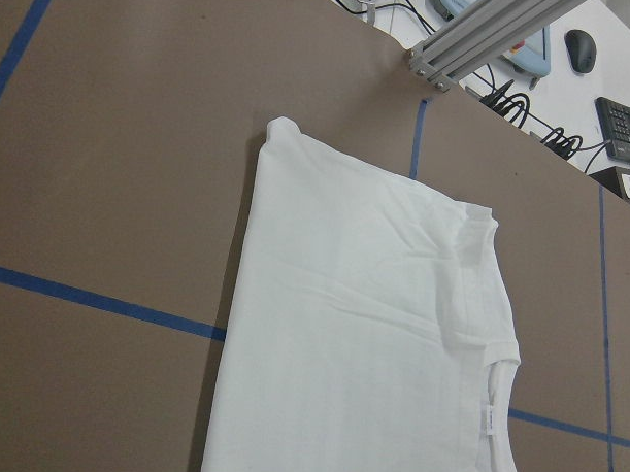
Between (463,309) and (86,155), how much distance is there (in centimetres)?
41.8

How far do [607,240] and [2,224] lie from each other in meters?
0.821

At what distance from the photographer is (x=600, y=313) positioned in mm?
713

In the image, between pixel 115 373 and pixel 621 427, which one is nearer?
pixel 115 373

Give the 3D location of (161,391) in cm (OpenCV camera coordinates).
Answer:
(-11.5, 11.6, 35.6)

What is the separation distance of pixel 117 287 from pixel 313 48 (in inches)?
12.92

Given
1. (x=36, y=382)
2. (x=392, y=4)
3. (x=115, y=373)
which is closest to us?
(x=36, y=382)

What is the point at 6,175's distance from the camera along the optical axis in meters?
0.335

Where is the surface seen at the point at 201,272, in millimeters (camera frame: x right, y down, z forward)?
(-94, 30, 395)

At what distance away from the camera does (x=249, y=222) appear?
42.9cm

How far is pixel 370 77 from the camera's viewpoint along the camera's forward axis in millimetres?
562

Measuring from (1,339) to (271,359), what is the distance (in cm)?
19.8

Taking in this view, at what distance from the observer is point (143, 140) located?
39.5 centimetres

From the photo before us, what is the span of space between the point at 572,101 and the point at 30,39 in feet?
3.400

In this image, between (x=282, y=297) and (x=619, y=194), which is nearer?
(x=282, y=297)

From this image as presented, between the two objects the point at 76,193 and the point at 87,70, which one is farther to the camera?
the point at 87,70

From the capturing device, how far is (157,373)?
0.358 m

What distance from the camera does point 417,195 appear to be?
55.6 cm

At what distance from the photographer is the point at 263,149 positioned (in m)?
0.453

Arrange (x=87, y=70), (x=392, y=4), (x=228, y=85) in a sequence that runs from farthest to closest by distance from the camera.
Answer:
1. (x=392, y=4)
2. (x=228, y=85)
3. (x=87, y=70)

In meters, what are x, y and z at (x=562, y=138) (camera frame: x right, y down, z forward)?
(0.451, -0.178, 0.879)

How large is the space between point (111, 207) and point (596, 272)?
2.277 feet

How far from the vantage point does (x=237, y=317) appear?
1.318 feet
